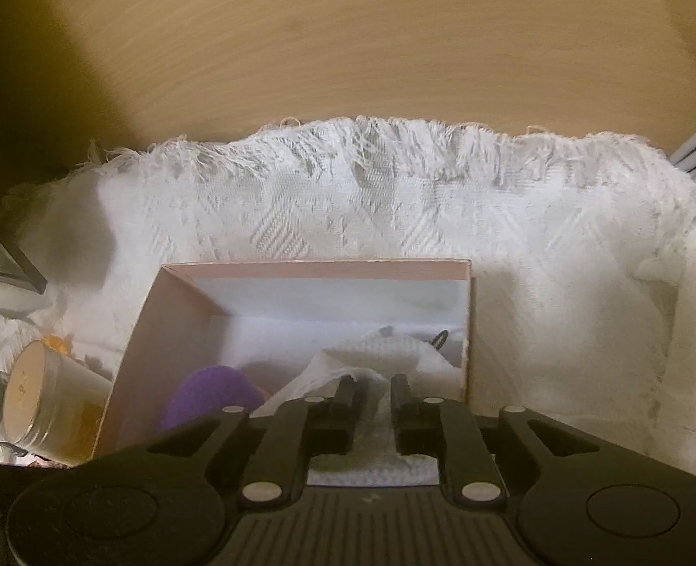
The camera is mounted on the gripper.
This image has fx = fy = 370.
more distant: the white fringed cloth at [417, 207] or the wooden table at [367, 58] ... The white fringed cloth
more distant: point [422, 203] or point [438, 88] ... Point [422, 203]
more distant: point [594, 28] or point [366, 40] ... Point [366, 40]
the purple woolly ball at [213, 392] / the wooden table at [367, 58] distance ... 0.210 meters
the pink-rimmed white box at [317, 270] → the white fringed cloth at [417, 207] length ... 0.085 meters
point [422, 203] ↔ point [498, 95] distance ... 0.086 meters
farther from camera (point [346, 157] vs point [498, 95]) ... Point [346, 157]
